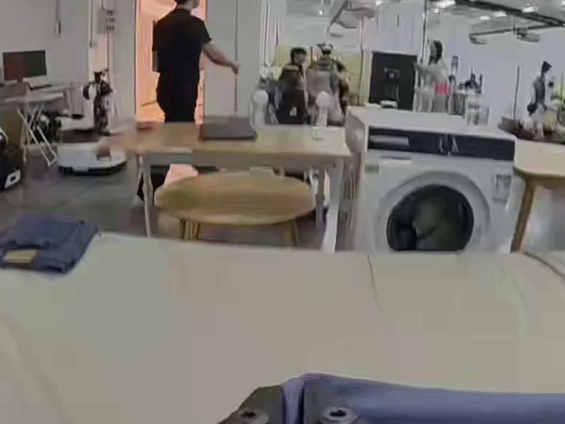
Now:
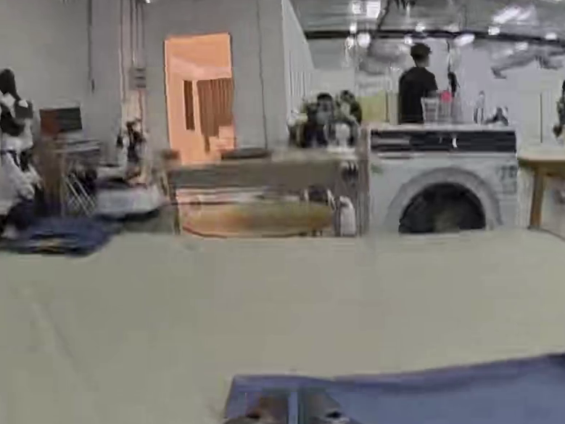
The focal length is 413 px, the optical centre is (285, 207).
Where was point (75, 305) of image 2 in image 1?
[67, 359]
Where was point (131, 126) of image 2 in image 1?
[99, 76]
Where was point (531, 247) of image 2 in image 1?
[529, 284]
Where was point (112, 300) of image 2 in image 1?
[107, 352]
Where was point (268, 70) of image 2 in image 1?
[243, 19]
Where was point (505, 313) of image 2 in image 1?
[515, 381]
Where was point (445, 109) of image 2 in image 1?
[439, 99]
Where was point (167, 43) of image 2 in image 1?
out of view
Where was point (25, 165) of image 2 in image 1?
out of view
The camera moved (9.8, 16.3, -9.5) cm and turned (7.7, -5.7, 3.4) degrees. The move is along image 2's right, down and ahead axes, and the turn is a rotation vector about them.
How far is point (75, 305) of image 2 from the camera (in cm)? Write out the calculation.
In image 1: (67, 359)
Lens distortion: too large to triangulate
Depth by eye ≈ 65.3 cm
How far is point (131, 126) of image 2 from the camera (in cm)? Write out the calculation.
In image 1: (99, 76)
Lens distortion: too large to triangulate
Depth by eye ≈ 375.3 cm
